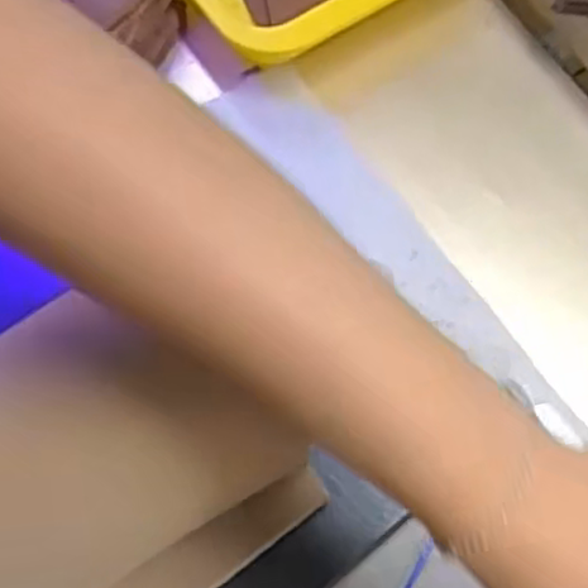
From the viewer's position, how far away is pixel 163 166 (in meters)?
0.228

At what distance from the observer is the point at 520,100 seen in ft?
1.740

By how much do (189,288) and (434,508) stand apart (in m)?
0.093

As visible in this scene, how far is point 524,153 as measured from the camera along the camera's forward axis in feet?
1.696

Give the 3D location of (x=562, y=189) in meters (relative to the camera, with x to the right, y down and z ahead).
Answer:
(0.162, -0.062, 0.509)

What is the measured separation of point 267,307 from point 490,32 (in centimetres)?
37.9

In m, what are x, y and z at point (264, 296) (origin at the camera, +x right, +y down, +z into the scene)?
(-0.008, 0.001, 0.233)

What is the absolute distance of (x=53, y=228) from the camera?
8.92 inches

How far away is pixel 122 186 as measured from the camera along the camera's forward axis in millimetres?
224

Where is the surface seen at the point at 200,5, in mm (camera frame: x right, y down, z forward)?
(-52, -165, 521)

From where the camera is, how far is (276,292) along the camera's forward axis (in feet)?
0.771

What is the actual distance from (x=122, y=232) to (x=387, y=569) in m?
0.256

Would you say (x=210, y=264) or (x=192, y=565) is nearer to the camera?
(x=210, y=264)

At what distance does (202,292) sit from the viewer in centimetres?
22.9

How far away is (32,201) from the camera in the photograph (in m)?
0.224

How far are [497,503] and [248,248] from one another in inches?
4.01

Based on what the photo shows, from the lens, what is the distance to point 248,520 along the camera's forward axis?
0.397 metres

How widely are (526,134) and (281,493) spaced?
0.893 ft

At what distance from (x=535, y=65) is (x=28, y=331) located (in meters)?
0.361
